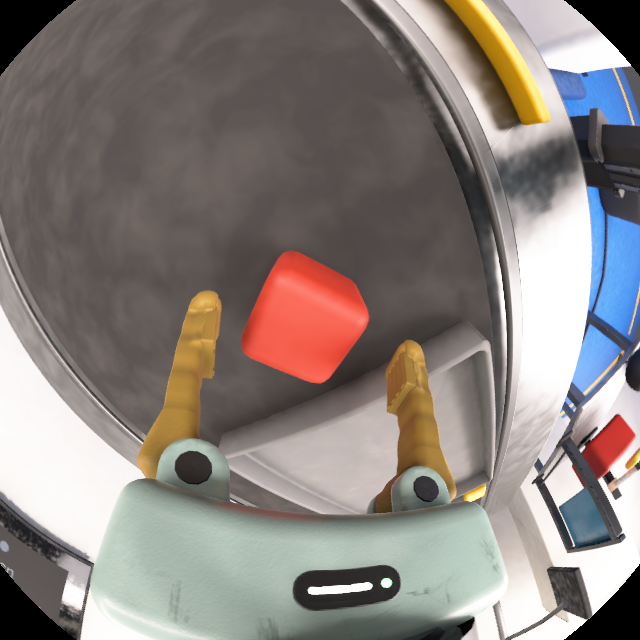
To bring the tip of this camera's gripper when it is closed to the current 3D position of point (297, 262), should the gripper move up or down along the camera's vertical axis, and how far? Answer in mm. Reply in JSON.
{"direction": "up", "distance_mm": 42}

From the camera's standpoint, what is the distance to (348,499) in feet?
1.167

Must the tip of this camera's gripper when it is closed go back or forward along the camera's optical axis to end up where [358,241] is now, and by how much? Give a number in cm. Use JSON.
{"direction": "forward", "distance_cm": 2.7}

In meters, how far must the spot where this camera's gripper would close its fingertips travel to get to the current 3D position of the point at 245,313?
0.074

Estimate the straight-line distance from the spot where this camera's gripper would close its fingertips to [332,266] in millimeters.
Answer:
61

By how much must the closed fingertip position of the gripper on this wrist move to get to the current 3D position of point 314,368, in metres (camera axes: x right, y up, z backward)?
(0.002, -0.018, -0.001)

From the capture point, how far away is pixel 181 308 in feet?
0.594

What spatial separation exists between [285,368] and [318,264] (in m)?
0.068

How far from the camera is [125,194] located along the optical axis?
0.131 metres

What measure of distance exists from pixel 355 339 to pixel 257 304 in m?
0.056

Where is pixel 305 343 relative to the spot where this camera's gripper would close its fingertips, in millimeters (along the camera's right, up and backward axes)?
(-2, -3, 7)

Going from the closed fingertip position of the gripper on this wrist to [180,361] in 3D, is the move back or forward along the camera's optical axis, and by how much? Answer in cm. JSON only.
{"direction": "back", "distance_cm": 5.8}

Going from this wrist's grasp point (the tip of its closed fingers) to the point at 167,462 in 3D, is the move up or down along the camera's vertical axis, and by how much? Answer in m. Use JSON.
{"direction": "down", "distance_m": 0.024}

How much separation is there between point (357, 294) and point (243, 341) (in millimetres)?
71

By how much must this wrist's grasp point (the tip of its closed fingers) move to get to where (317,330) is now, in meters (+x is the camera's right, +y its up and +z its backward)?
(0.004, 0.005, 0.010)

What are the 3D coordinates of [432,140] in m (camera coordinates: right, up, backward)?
(0.079, 0.127, -0.125)

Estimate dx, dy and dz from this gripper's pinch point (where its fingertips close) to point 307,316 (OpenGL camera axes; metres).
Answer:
(-0.001, 0.012, 0.014)

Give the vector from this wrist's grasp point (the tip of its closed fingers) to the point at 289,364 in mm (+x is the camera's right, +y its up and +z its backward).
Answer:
(-12, -15, 1)

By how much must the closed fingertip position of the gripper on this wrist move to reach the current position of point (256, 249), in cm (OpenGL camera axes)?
(-3.9, 6.0, -2.7)

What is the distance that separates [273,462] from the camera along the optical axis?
279 mm
